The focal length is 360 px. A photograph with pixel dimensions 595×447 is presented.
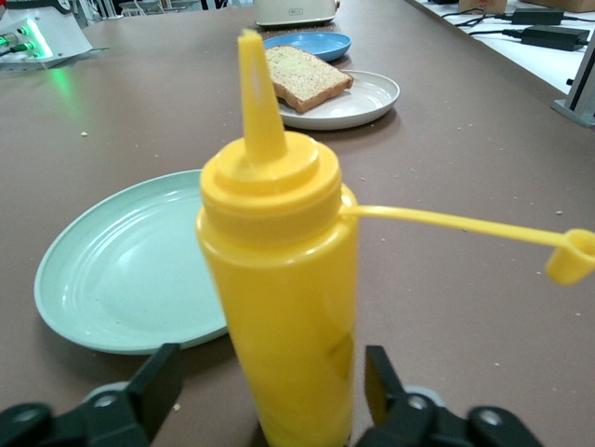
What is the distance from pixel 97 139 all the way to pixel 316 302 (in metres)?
0.508

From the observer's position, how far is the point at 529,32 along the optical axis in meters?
0.718

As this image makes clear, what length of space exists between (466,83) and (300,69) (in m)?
0.264

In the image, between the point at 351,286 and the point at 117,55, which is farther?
the point at 117,55

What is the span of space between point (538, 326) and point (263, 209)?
0.712 feet

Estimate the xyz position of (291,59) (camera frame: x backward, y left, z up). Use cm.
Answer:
(-56.3, 1.3, 26.1)

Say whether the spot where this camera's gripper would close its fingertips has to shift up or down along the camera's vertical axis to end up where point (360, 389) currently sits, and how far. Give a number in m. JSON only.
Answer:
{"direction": "down", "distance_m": 0.031}

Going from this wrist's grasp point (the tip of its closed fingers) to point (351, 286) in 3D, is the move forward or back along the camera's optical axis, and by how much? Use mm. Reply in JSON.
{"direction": "back", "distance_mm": 52}

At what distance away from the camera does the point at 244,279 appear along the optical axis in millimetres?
95

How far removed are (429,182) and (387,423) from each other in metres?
0.296

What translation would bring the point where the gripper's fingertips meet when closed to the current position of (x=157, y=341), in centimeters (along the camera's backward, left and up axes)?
(-4.0, 7.0, -0.6)

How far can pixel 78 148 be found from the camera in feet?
1.558

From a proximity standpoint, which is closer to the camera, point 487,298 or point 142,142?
point 487,298

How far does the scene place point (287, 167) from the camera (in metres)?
0.084

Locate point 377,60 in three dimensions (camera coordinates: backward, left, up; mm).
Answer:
(-698, -152, 322)

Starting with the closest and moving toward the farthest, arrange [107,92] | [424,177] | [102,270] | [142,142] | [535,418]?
[535,418], [102,270], [424,177], [142,142], [107,92]

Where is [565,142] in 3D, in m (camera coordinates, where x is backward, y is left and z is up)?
(-0.399, -0.298, 0.092)

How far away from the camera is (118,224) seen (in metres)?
0.308

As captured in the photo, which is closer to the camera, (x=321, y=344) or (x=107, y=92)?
(x=321, y=344)

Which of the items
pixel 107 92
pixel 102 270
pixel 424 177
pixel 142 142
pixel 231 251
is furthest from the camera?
pixel 107 92

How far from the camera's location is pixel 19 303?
26.4 centimetres

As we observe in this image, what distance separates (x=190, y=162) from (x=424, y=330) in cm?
31.9

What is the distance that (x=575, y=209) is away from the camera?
306 millimetres

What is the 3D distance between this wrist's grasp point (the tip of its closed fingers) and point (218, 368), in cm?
6.5

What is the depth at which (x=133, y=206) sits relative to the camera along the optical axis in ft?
1.067

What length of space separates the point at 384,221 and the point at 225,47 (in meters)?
0.754

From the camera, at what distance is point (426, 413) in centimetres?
10.2
